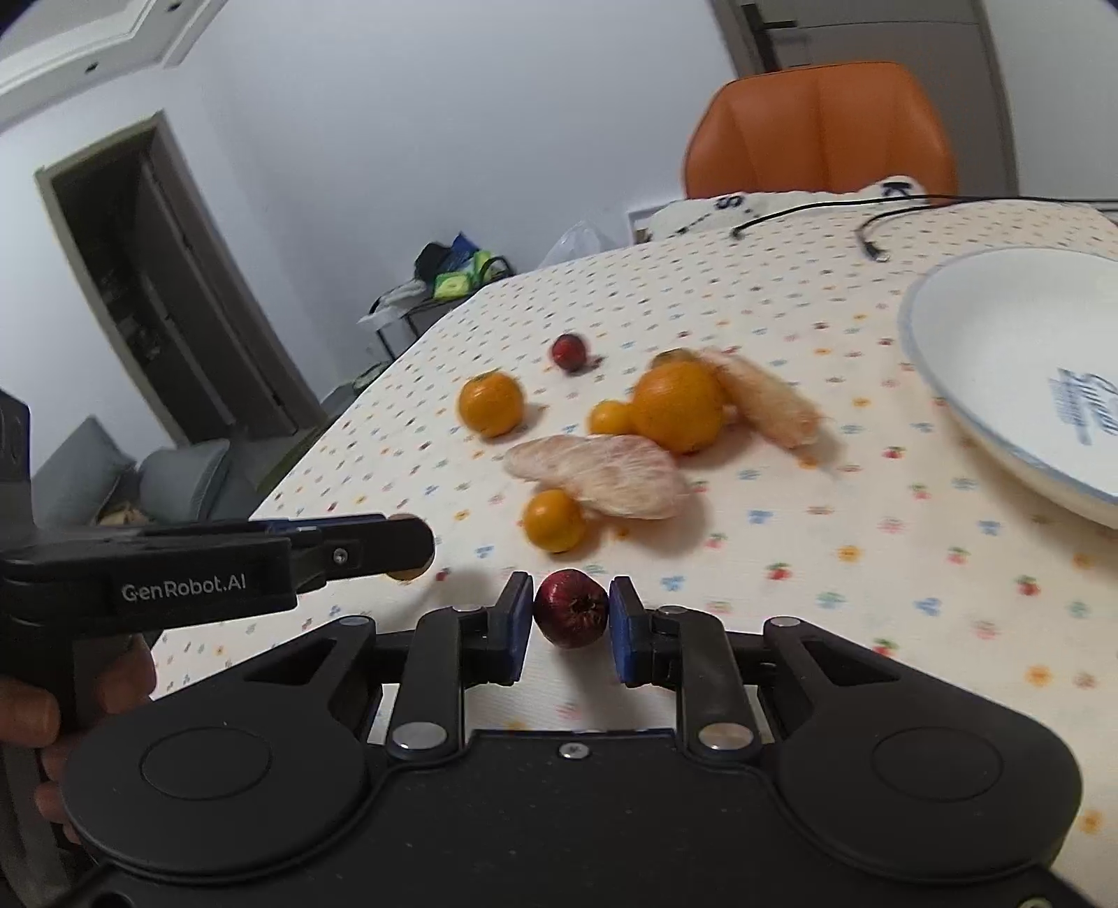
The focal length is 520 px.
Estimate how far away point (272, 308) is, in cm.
235.5
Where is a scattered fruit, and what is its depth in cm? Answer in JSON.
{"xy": [490, 401], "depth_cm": 29.0}
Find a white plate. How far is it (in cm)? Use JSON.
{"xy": [1011, 335], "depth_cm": 18.9}
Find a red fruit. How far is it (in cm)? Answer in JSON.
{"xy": [572, 606], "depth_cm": 13.2}
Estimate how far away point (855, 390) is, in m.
0.222
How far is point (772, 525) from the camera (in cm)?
18.3
